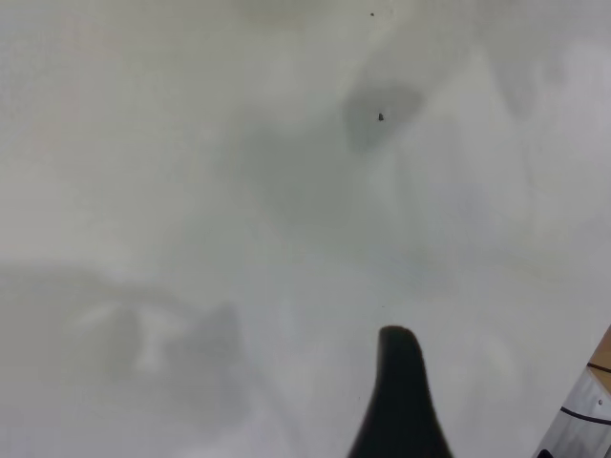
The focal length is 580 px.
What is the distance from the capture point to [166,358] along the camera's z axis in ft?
0.988

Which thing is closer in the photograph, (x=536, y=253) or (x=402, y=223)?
(x=402, y=223)

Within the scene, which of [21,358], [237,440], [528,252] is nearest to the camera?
[21,358]

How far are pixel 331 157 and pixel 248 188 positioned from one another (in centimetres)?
5.8

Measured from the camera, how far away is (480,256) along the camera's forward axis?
1.311 ft

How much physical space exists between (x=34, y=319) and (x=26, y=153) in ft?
0.259

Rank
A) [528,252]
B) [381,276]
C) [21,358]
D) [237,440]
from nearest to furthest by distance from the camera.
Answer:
[21,358]
[237,440]
[381,276]
[528,252]

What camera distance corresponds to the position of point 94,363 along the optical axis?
0.285 m

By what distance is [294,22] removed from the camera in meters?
0.351

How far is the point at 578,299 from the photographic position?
43.9cm

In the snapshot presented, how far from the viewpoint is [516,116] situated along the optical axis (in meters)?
0.424

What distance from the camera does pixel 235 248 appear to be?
322mm

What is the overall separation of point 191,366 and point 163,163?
0.108 meters

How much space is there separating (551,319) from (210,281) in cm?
25.5

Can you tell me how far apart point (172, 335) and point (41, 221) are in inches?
3.31

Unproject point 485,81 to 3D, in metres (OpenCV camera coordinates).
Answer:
(0.122, -0.109, 0.414)

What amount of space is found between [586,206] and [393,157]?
17.7 centimetres

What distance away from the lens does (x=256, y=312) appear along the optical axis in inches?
12.78

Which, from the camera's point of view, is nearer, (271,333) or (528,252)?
(271,333)

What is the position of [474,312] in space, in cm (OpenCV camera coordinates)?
(10.9, 5.1, 39.4)

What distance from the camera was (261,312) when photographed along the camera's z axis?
1.069 ft

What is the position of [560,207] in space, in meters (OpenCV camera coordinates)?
(0.185, -0.021, 0.438)
